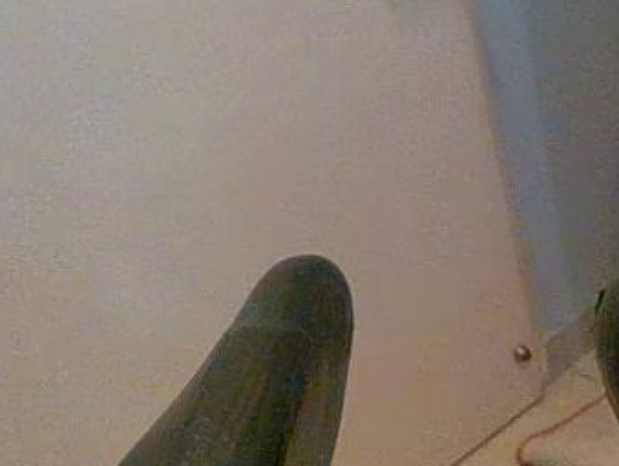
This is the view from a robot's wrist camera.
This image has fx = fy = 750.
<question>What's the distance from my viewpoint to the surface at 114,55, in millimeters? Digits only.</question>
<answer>803</answer>
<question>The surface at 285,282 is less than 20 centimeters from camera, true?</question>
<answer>yes</answer>
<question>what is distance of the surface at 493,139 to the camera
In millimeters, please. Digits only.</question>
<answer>1079</answer>
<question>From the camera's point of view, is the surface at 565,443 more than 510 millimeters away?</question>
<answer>yes</answer>
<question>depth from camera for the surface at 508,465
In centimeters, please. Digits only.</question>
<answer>113.9</answer>
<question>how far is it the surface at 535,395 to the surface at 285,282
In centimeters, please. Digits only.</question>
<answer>126.2</answer>
